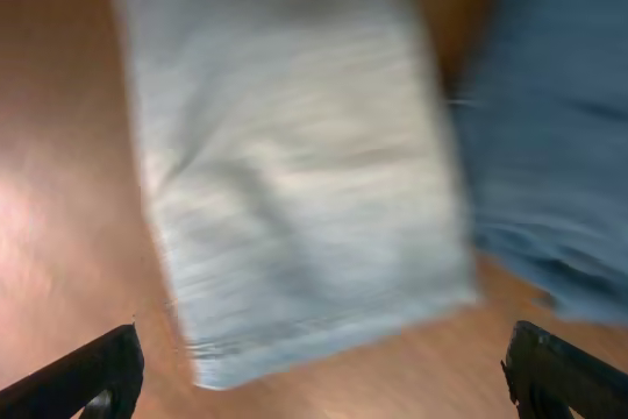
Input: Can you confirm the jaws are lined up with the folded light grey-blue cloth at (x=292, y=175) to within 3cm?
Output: yes
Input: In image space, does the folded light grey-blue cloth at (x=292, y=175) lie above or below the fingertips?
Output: above
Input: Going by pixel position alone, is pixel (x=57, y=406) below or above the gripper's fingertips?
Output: below
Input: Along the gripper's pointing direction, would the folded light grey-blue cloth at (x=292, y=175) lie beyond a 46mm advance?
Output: yes
